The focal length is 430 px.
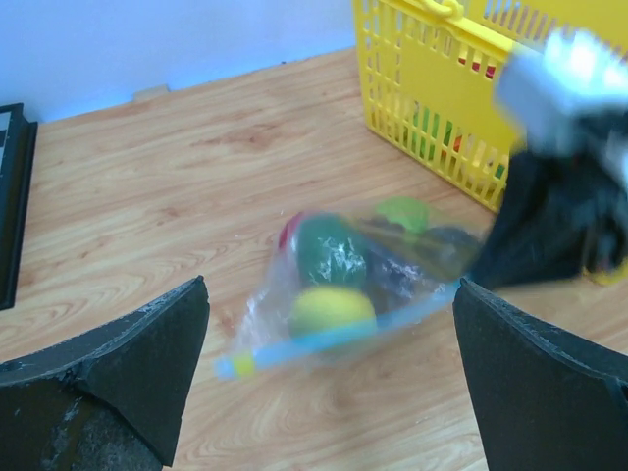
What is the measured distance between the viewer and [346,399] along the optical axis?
1.393 ft

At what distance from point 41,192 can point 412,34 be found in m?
0.519

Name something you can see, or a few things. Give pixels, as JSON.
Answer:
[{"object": "zipper", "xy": [334, 340]}]

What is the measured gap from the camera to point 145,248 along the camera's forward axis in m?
0.535

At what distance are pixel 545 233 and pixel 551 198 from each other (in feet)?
0.067

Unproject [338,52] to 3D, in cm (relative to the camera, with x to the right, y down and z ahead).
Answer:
(4.2, -31.5, 73.0)

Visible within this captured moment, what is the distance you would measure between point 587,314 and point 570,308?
0.72 inches

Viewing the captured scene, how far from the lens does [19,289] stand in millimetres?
512

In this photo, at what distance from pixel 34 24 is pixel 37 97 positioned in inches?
4.46

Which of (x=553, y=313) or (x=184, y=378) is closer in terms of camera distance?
(x=184, y=378)

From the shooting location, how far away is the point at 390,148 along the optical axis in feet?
1.980

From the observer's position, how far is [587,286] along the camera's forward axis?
47.3cm

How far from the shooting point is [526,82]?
0.175 m

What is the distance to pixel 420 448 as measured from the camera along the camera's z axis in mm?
396

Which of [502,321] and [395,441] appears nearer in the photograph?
[502,321]

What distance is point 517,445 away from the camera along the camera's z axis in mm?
94

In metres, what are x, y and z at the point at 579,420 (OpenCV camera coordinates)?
(0.046, 0.032, 0.071)

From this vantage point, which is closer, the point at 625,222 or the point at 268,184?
the point at 625,222
